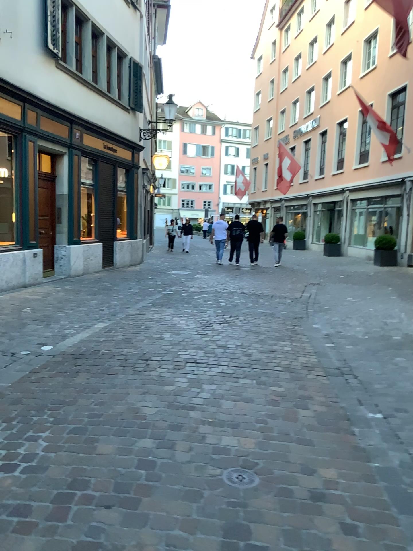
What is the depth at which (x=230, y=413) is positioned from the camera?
3.08 metres

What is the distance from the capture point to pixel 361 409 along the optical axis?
3299 millimetres

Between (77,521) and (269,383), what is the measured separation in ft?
6.85

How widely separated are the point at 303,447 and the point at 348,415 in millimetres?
654

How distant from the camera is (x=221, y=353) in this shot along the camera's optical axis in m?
4.51

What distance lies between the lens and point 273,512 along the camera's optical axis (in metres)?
2.04

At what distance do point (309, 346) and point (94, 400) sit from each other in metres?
2.52

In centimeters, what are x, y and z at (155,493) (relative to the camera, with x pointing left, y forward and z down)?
(24, 213, 104)

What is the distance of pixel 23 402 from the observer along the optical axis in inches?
126

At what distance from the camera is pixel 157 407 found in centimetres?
313

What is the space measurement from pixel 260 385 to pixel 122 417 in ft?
3.96

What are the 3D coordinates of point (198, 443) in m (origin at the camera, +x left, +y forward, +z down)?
(0.04, 2.64, 1.00)

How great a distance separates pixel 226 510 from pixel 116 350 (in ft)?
8.65

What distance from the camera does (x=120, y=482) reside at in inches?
87.0

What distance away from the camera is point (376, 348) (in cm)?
492

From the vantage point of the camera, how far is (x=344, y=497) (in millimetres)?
2215

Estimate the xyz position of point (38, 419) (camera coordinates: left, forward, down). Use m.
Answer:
(1.06, 2.91, 0.96)
